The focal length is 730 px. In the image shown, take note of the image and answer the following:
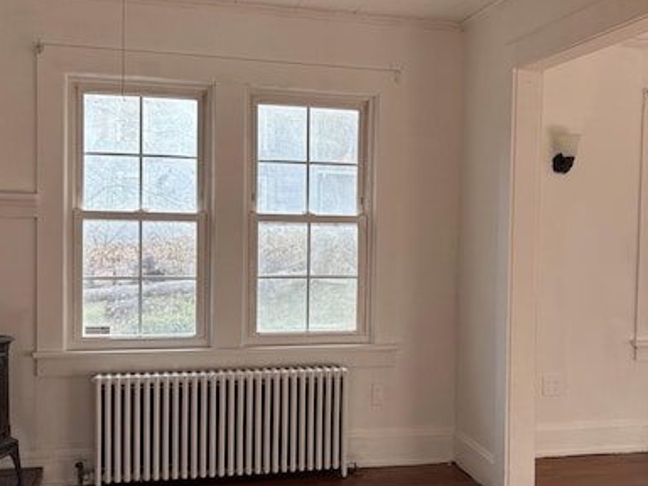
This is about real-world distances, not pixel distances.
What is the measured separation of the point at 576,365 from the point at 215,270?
2306 mm

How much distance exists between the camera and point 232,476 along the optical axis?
408cm

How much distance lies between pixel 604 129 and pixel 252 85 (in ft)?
7.16

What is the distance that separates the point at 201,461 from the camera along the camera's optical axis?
13.1ft

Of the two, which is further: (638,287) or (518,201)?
(638,287)

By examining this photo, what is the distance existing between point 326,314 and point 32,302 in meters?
1.60

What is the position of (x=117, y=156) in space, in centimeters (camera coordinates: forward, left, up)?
(409, 113, 47)

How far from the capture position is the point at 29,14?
392 centimetres

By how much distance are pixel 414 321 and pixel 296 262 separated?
80 centimetres

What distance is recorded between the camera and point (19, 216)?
3922 millimetres

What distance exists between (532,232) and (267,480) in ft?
6.59

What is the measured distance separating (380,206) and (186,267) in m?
1.17

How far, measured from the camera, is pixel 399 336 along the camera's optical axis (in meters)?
4.34

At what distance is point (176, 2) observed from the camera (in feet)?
13.2

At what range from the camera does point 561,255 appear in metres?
4.44

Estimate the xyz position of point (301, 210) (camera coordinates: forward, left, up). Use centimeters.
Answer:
(426, 13, 19)

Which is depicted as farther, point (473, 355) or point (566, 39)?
point (473, 355)

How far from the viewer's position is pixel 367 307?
433cm

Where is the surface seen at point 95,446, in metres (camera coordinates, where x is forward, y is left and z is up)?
(3.89, 1.20, -1.07)

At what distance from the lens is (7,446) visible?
142 inches
